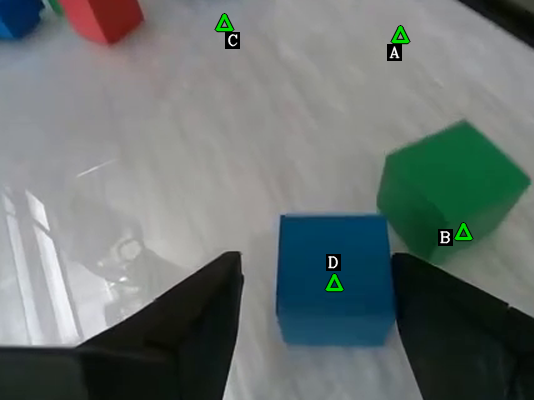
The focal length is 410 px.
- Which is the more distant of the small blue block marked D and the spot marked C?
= spot marked C
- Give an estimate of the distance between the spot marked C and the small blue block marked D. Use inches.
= 7.3
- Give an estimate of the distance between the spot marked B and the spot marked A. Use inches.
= 5.2
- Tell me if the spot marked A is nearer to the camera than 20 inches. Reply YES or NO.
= YES
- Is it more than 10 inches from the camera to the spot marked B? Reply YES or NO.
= NO
